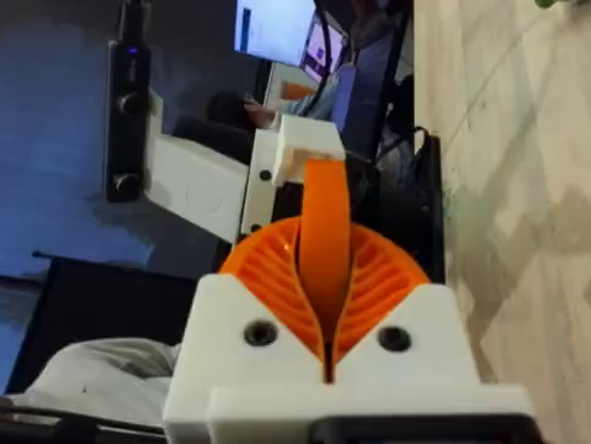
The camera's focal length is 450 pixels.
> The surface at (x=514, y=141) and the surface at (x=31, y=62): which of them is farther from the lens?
surface at (x=31, y=62)
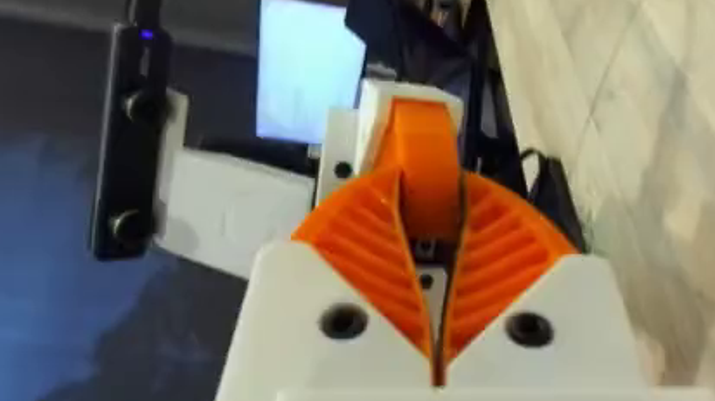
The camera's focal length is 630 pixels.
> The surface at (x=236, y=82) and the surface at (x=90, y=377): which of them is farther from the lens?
surface at (x=236, y=82)
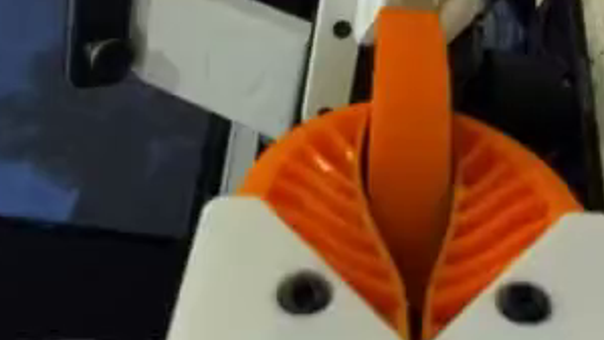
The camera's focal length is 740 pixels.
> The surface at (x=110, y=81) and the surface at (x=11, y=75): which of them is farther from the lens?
surface at (x=11, y=75)
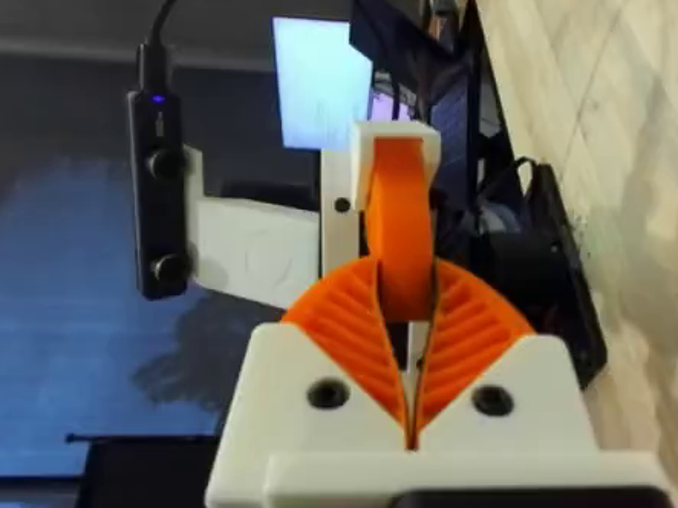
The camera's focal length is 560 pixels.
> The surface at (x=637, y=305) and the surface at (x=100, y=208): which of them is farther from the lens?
surface at (x=100, y=208)
